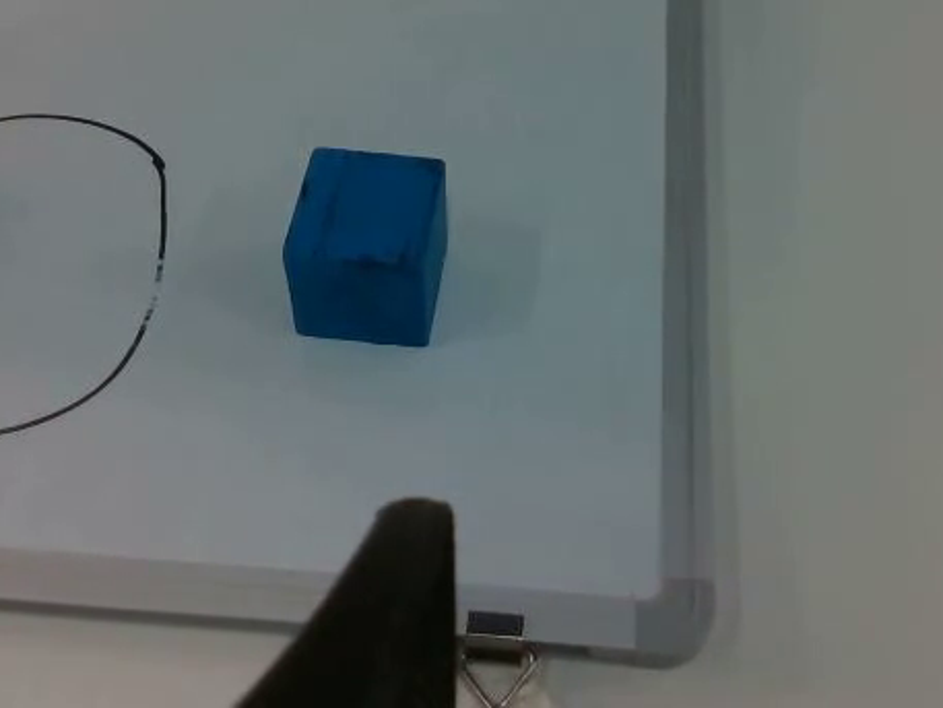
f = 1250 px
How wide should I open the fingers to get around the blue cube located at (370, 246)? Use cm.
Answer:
6 cm
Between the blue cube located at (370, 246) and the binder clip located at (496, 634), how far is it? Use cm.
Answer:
13 cm
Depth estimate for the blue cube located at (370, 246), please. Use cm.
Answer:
42 cm
